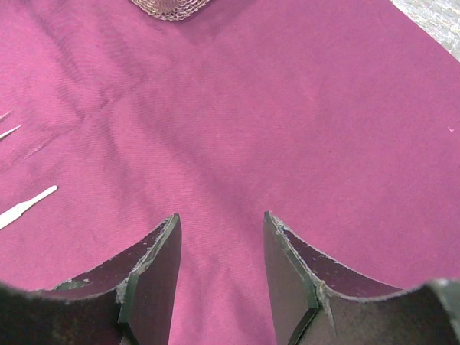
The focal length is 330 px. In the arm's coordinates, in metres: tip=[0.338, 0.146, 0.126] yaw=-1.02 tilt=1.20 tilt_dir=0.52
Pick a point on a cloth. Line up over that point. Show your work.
Cloth: pixel (288, 107)
Going straight down, the gripper lands at: (211, 250)
Gap right in the picture ≈ 0.068 m
Gap up in the picture ≈ 0.126 m
Picture right, in the arm's axes = (cos(yaw), sin(yaw)) = (cos(-1.02), sin(-1.02)) = (0.523, -0.852)
Picture up, in the arm's axes = (-sin(yaw), cos(yaw)) = (0.852, 0.523)
Move = gap right · picture right + gap up · picture up = 0.068 · (0.523, -0.852) + 0.126 · (0.852, 0.523) = (0.143, 0.008) m
Target = tip + move = (0.338, 0.146) + (0.143, 0.008) = (0.481, 0.154) m
Length of the move = √(0.143² + 0.008²) = 0.143 m
Lined up already (within 0.02 m)? 0.143 ≥ 0.02, so no
